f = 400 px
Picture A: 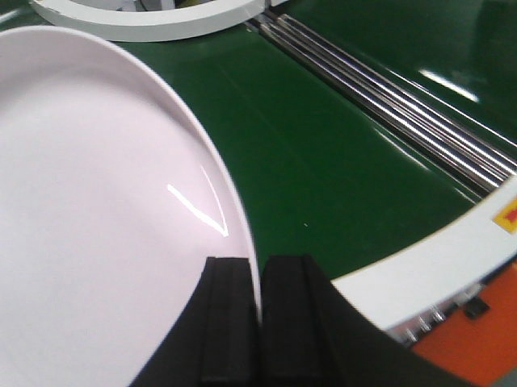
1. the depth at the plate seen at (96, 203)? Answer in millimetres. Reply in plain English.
The plate seen at (96, 203) appears at a camera distance of 166 mm.
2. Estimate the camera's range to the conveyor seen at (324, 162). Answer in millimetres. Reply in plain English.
Measured from the camera, the conveyor seen at (324, 162) is 524 mm away.
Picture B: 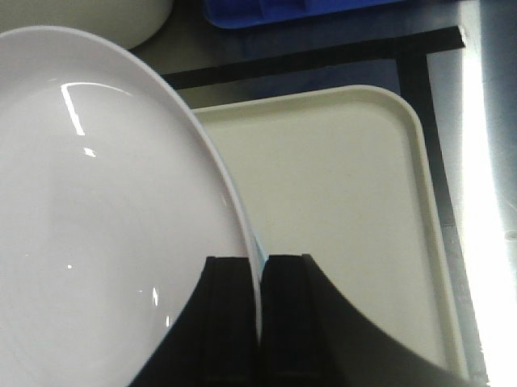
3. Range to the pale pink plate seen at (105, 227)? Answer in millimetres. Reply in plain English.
As far as I can tell, the pale pink plate seen at (105, 227) is 165 mm from the camera.
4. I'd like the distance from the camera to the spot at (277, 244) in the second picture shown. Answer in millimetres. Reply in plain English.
In camera coordinates, the spot at (277, 244) in the second picture shown has a depth of 216 mm.
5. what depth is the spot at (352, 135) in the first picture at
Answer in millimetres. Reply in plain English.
The camera sees the spot at (352, 135) in the first picture at a depth of 550 mm.
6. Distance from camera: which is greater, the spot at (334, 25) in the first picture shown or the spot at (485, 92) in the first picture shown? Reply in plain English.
Checking the spot at (334, 25) in the first picture shown against the spot at (485, 92) in the first picture shown, the farther from the camera turns out to be the spot at (334, 25) in the first picture shown.
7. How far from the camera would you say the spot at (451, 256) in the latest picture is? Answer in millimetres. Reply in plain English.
Relative to the camera, the spot at (451, 256) in the latest picture sits at a depth of 192 mm.
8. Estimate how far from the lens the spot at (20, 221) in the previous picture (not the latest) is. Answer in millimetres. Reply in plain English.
As far as I can tell, the spot at (20, 221) in the previous picture (not the latest) is 173 mm from the camera.
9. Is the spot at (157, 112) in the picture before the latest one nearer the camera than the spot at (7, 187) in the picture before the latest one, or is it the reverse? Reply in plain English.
Checking the spot at (157, 112) in the picture before the latest one against the spot at (7, 187) in the picture before the latest one, the one with less depth is the spot at (157, 112) in the picture before the latest one.
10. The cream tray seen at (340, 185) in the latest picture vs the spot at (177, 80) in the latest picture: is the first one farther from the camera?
no
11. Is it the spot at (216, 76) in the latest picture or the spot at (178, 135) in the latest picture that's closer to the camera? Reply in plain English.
When the spot at (216, 76) in the latest picture and the spot at (178, 135) in the latest picture are compared by distance to the camera, the closer is the spot at (178, 135) in the latest picture.
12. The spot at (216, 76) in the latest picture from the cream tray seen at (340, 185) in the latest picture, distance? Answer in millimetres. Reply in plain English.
The real-world distance between the spot at (216, 76) in the latest picture and the cream tray seen at (340, 185) in the latest picture is approximately 127 mm.
